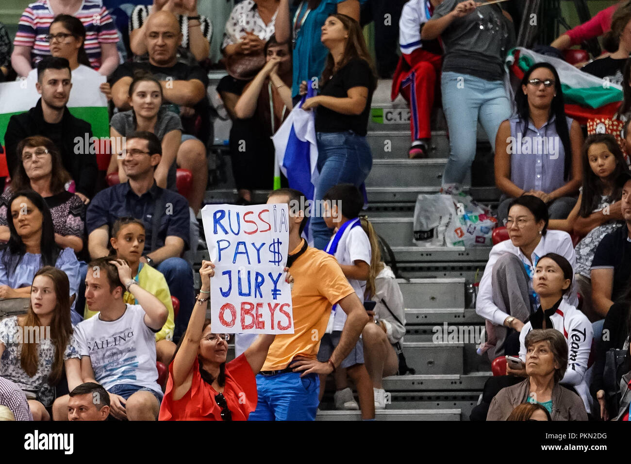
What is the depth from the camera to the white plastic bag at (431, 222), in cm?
1360.9
